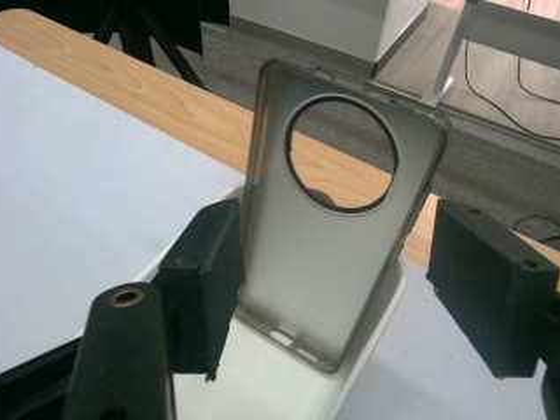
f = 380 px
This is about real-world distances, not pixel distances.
The distance separating the spot at pixel (370, 273) and the spot at pixel (433, 368) is roughly 10.0 centimeters.
From where the picture was taken, the spot at pixel (42, 307) is about 25.5 centimeters away.
The spot at pixel (186, 25) has a depth from the camera of 138.0 centimeters.
Relative to the camera, the spot at pixel (401, 324) sits at a depth of 24.8 centimeters.
The range from the camera to the spot at pixel (20, 170) is 33.3 centimeters.
Seen from the camera, of the spot at pixel (433, 368) and the spot at pixel (34, 146) the further one is the spot at pixel (34, 146).
